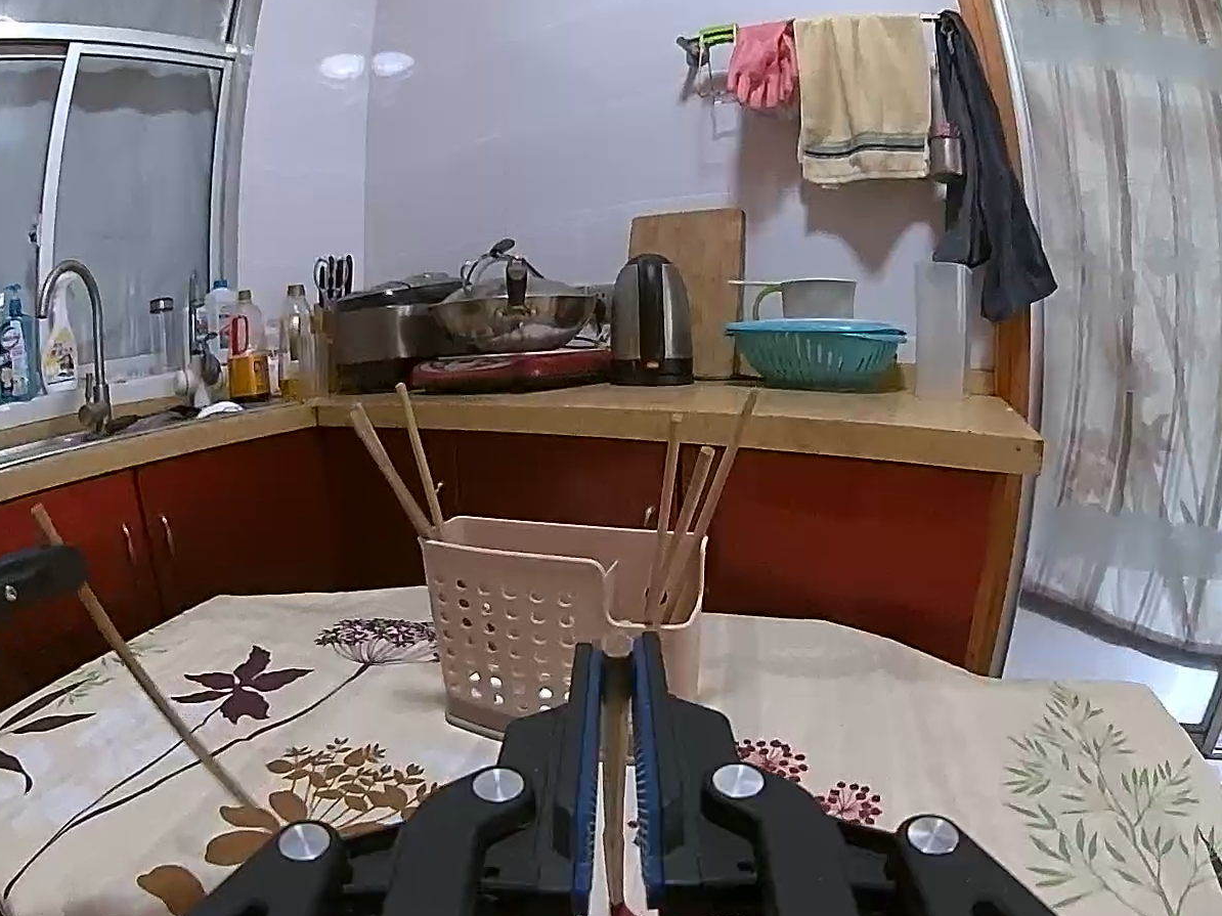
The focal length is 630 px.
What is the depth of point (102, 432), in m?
0.947
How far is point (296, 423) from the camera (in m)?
1.035
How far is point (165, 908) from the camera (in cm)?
22.7
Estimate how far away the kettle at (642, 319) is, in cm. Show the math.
Real size ~ 13.7 cm
Edge pixels: (611, 319), (690, 319)
Apparent size = 690 - 611 = 79 px
Distance from the camera = focal length * real size / apparent size = 630 * 13.7 / 79 = 109.3 cm
